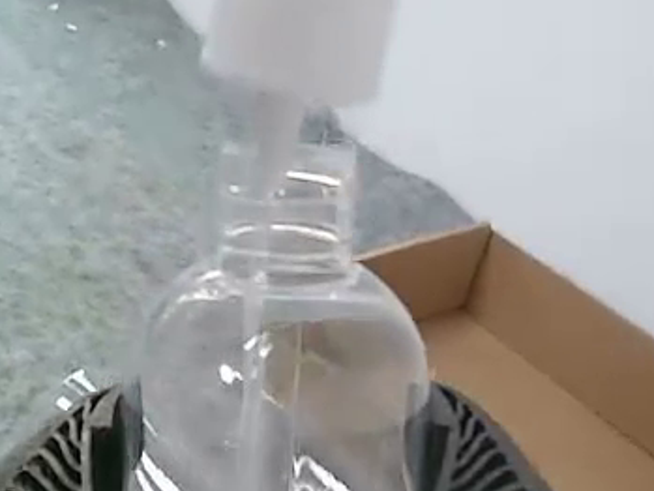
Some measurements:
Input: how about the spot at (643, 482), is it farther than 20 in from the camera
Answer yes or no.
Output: No
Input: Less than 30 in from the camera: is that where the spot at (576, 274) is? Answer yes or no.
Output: Yes
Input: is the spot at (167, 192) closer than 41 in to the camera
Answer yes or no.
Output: Yes
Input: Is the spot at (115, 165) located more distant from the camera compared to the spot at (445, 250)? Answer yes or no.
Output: Yes
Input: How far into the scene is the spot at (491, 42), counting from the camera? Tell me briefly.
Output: 20.4 in.
